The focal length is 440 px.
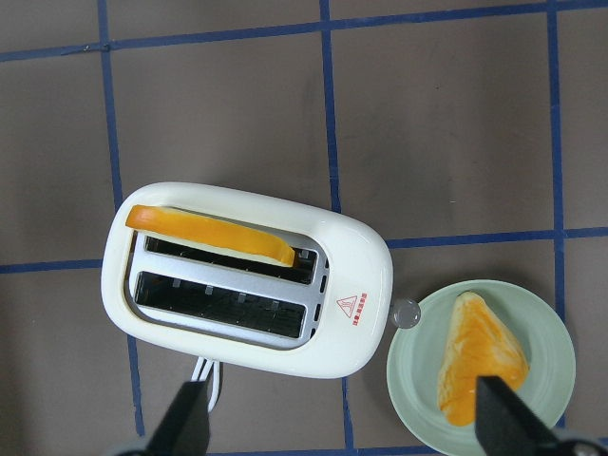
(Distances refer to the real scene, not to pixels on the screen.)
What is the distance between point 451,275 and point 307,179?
19.4cm

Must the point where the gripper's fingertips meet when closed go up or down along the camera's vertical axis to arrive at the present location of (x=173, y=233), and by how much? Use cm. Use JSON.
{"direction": "up", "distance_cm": 5.5}

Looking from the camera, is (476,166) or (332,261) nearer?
(332,261)

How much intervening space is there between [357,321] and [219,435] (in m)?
0.293

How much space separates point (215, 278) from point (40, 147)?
314 millimetres

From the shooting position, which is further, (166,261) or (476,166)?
(476,166)

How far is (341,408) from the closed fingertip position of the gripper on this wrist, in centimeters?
37.9

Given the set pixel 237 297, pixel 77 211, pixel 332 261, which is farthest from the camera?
pixel 77 211

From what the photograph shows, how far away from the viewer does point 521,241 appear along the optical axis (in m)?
0.483

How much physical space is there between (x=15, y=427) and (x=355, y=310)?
0.480m

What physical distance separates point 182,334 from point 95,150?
276mm

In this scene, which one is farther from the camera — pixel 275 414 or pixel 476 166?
pixel 275 414

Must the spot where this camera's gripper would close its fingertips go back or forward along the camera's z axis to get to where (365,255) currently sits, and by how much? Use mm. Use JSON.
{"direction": "forward", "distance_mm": 168}

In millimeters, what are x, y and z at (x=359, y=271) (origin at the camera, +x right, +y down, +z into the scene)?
(37, 34, 327)

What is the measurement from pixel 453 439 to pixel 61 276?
486 millimetres

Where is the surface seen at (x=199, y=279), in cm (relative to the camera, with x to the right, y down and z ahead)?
(-8.4, 4.2, 33.6)

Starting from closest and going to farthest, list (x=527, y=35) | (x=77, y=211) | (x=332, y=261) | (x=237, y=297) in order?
(x=332, y=261)
(x=237, y=297)
(x=527, y=35)
(x=77, y=211)

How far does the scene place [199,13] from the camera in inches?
18.85

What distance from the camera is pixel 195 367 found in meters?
0.505

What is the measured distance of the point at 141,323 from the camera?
0.333 m

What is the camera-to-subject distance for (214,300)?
0.361 m

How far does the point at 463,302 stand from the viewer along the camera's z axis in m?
0.467

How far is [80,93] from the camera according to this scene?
0.492 metres

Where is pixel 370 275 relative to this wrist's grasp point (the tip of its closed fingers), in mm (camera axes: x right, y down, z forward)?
(35, -23, 167)

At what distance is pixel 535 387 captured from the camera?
0.487 m

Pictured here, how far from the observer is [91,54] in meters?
0.488

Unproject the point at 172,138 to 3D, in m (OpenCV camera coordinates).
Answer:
(-0.154, -0.097, 0.491)
